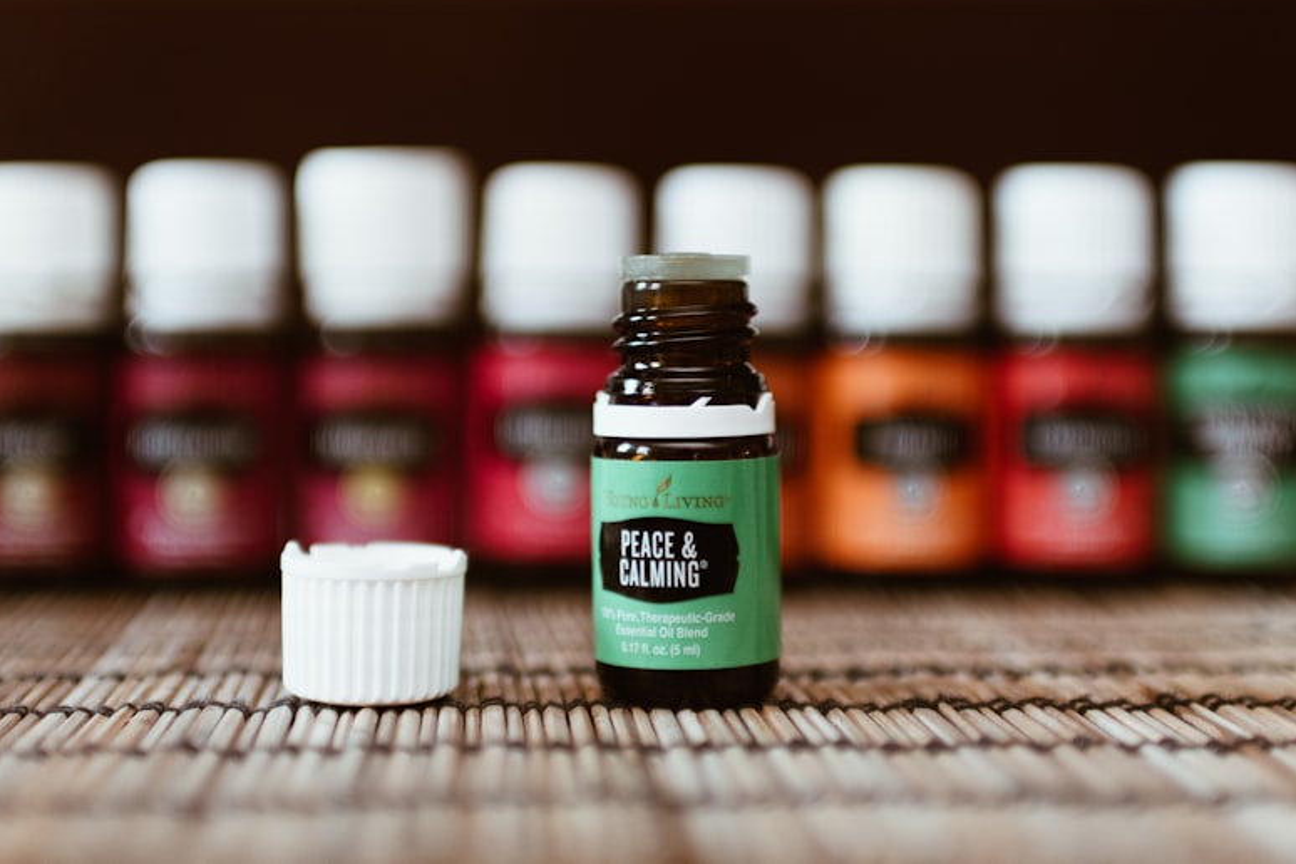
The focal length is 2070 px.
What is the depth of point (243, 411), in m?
0.287
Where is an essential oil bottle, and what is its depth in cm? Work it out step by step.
Pixel: (685, 494)
Edge pixels: (682, 253), (689, 705)
Apparent size = √((689 - 682)² + (705 - 253)²) = 452 px
Real size ≈ 5.0 cm
Depth = focal length × real size / apparent size = 2070 × 5.0 / 452 = 22.9 cm
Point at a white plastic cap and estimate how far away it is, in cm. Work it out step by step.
Pixel: (372, 622)
Edge pixels: (282, 628), (461, 615)
Apparent size = √((461 - 282)² + (628 - 615)²) = 179 px
Real size ≈ 2.0 cm
Depth = focal length × real size / apparent size = 2070 × 2.0 / 179 = 23.1 cm
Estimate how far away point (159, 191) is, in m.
0.293
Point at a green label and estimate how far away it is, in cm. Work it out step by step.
Pixel: (1251, 457)
Edge pixels: (1249, 568), (1251, 344)
Apparent size = √((1251 - 1249)² + (568 - 344)²) = 224 px
Real size ≈ 3.1 cm
Depth = focal length × real size / apparent size = 2070 × 3.1 / 224 = 28.6 cm
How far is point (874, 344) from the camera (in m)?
0.290
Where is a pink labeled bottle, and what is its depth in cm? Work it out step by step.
Pixel: (203, 370)
Edge pixels: (196, 575), (210, 159)
Apparent size = √((210 - 196)² + (575 - 159)²) = 416 px
Real size ≈ 5.8 cm
Depth = focal length × real size / apparent size = 2070 × 5.8 / 416 = 28.9 cm
